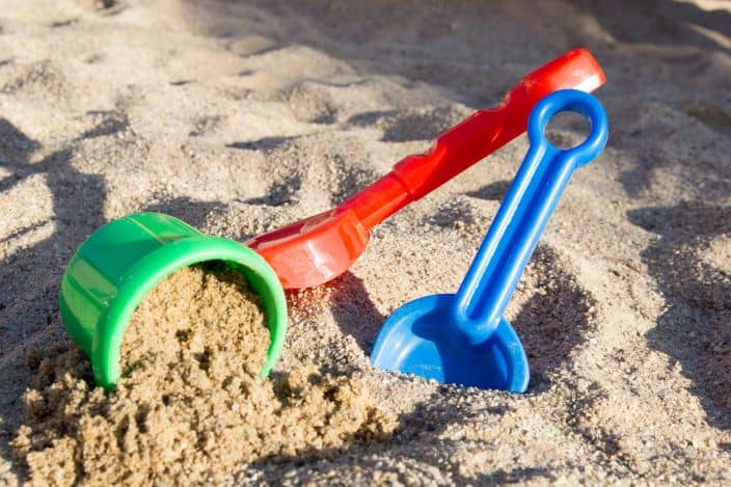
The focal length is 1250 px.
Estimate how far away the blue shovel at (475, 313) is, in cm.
64.6
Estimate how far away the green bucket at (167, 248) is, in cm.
57.3
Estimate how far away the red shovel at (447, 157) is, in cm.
68.5
